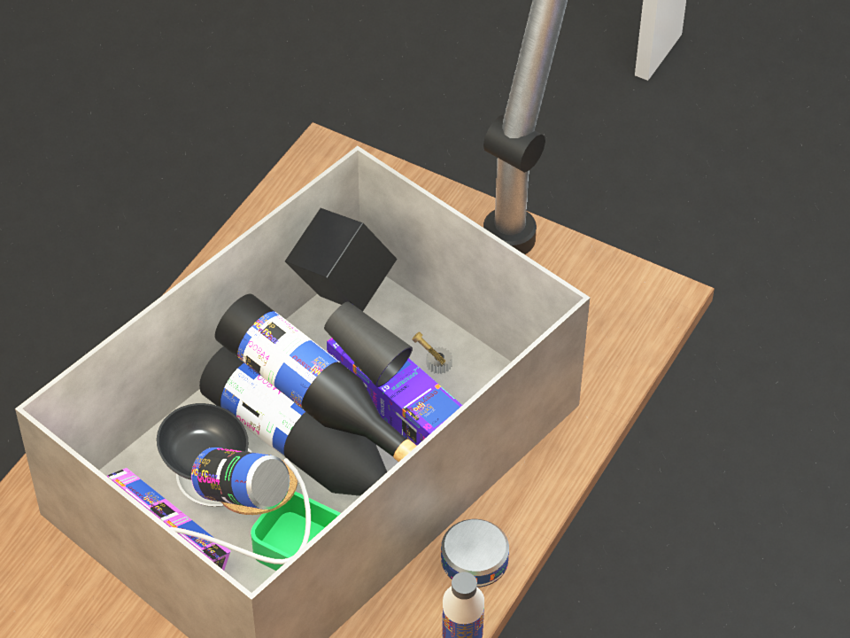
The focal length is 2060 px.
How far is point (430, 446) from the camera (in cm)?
245.0
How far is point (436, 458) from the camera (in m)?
2.484
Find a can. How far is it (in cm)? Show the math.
Location: (475, 550)
Edge pixels: (441, 553), (508, 553)
Apparent size = 508 - 441 = 67 px
Actual size ≈ 8.4 cm
Distance = focal length · actual size / apparent size = 2060 · 8.4 / 67 = 258.3 cm
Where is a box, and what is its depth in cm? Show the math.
Location: (341, 259)
Edge pixels: (302, 234), (379, 285)
Apparent size = √((379 - 302)² + (285 - 234)²) = 92 px
Actual size ≈ 12.0 cm
Distance = focal length · actual size / apparent size = 2060 · 12.0 / 92 = 268.7 cm
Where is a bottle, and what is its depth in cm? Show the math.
Location: (305, 373)
Edge pixels: (227, 311), (407, 454)
Apparent size = √((407 - 227)² + (454 - 311)²) = 230 px
Actual size ≈ 29.7 cm
Distance = focal length · actual size / apparent size = 2060 · 29.7 / 230 = 266.0 cm
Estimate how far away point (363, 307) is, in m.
2.696
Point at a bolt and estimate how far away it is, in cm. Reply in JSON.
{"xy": [428, 347], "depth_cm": 276.1}
